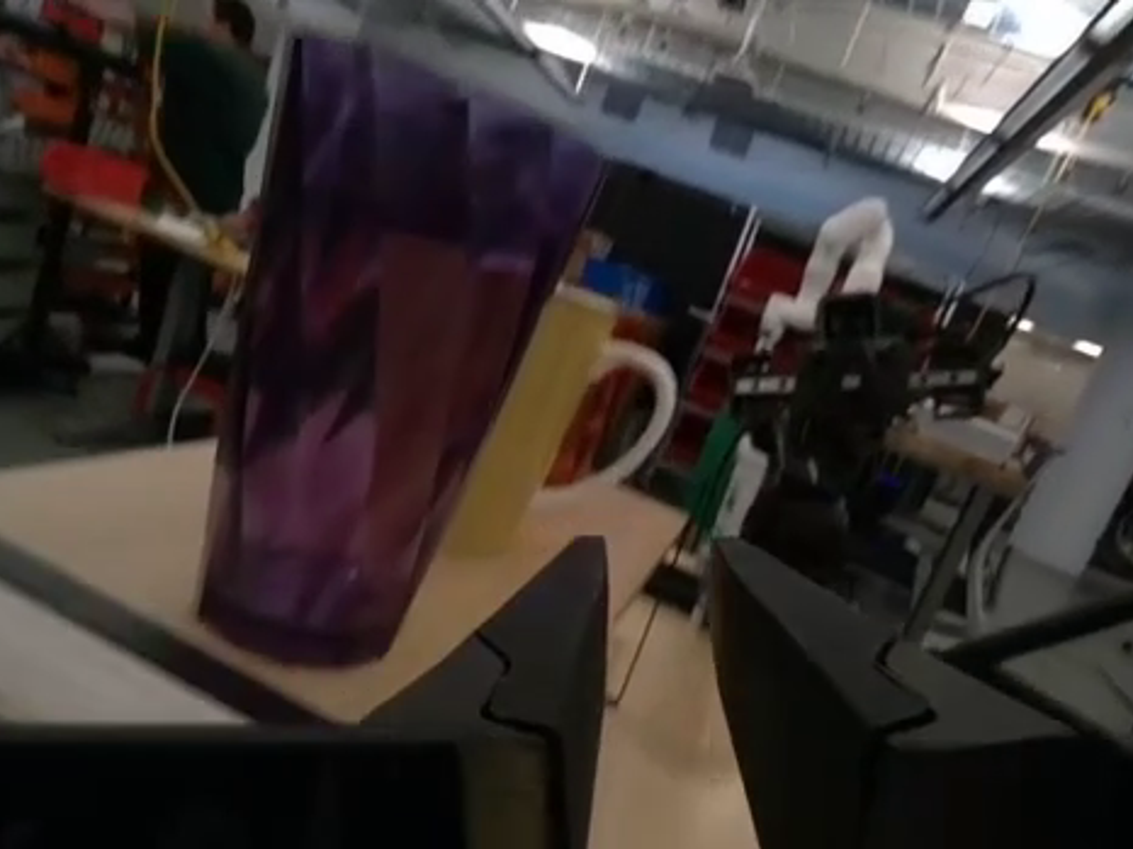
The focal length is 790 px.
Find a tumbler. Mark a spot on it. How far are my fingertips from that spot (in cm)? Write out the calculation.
Where the fingertips would meet: at (671, 583), depth ≈ 11.0 cm
Tumbler: at (387, 366), depth ≈ 20.4 cm
Ahead = object depth - fingertip depth = 20.4 - 11.0 = 9.4 cm
Right of the fingertips ≈ -6.5 cm
Down from the fingertips ≈ -4.0 cm
Total distance = sqrt(ahead^2 + right^2 + down^2) = sqrt(9.4^2 + (-6.5)^2 + (-4.0)^2) = 12.1 cm
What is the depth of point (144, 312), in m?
3.27
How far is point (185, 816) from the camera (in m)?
0.04
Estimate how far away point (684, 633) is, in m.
0.72
